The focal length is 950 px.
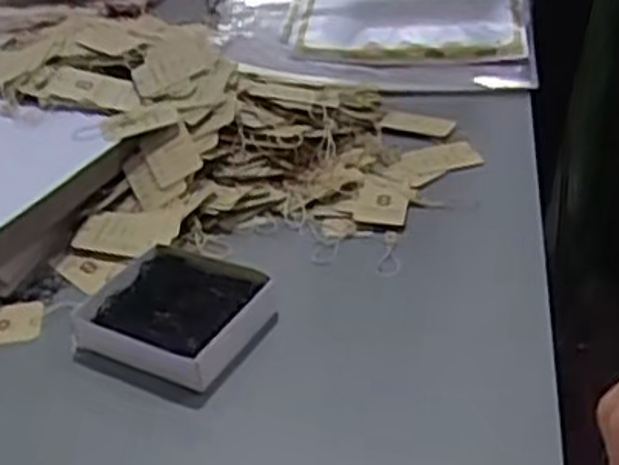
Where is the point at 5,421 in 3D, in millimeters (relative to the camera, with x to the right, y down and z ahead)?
(-189, 117, 586)

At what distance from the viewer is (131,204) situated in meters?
0.759

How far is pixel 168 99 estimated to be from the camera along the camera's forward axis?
0.813 m

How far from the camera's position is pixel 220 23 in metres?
1.127

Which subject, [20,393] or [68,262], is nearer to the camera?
[20,393]

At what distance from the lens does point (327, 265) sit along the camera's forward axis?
27.86 inches

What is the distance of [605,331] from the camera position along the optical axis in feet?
4.087

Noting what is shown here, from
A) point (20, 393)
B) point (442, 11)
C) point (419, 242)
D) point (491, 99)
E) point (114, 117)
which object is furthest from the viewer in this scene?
point (442, 11)

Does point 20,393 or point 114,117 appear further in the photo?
point 114,117

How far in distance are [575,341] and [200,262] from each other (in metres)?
0.709

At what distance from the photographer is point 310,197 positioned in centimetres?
76.5

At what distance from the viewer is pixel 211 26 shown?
1121 millimetres

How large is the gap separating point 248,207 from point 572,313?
59.8 cm

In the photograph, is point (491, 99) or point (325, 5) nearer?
point (491, 99)

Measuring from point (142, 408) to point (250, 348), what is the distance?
0.081 m

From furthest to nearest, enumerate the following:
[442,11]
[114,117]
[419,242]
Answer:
[442,11] → [114,117] → [419,242]

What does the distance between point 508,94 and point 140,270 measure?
426mm

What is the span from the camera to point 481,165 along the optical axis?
0.814m

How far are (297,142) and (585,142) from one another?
1.447ft

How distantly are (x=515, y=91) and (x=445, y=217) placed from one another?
239mm

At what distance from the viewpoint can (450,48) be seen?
1.011m

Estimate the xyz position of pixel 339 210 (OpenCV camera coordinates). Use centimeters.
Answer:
(2.4, -1.8, 75.5)

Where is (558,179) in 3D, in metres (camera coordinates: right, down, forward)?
(0.282, -0.061, 1.099)
